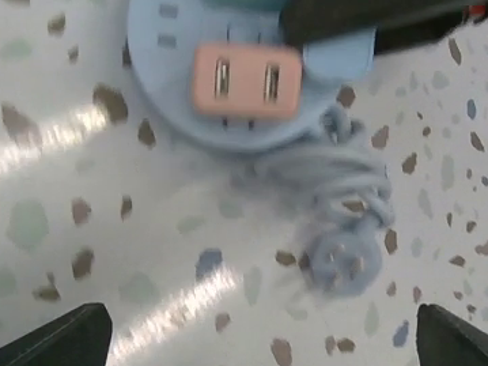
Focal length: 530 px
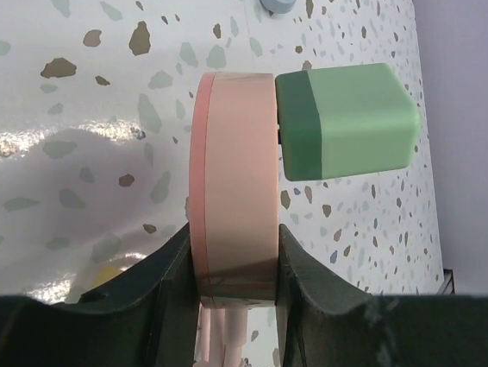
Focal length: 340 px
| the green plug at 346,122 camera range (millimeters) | 106 |
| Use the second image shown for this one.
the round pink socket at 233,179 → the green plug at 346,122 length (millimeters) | 40 |
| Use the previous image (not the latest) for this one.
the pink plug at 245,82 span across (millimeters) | 26 |
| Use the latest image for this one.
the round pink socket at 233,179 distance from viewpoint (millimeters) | 102 |
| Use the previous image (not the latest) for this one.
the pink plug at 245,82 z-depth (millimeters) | 189 |
